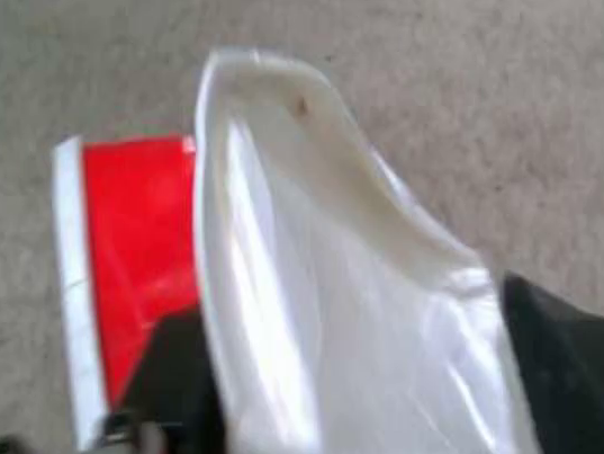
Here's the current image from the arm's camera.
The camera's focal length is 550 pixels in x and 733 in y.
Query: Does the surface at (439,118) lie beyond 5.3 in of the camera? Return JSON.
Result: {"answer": true}
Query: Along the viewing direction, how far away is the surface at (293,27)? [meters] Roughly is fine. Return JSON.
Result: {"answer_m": 0.18}
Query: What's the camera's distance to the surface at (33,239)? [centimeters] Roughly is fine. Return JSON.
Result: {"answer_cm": 15}
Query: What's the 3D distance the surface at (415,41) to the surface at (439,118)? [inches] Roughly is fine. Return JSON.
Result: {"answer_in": 1}
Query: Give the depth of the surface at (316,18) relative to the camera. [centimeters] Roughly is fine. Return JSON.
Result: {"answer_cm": 19}
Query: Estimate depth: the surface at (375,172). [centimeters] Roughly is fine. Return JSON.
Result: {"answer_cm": 14}
